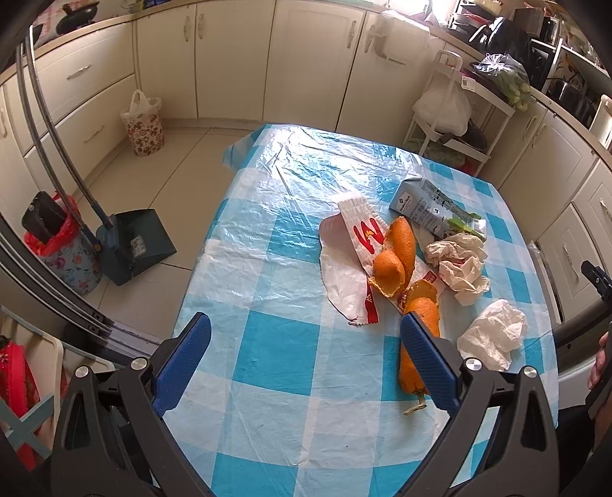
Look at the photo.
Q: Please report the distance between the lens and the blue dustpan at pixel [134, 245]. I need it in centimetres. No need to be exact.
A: 64 centimetres.
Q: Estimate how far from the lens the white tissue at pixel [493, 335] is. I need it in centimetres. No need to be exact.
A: 18 centimetres.
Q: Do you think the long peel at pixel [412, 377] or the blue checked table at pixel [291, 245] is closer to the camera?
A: The long peel.
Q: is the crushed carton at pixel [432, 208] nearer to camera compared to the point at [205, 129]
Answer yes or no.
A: Yes.
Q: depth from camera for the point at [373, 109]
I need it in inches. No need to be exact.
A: 36 inches.
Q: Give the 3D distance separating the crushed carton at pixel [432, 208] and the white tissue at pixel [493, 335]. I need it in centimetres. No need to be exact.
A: 16 centimetres.
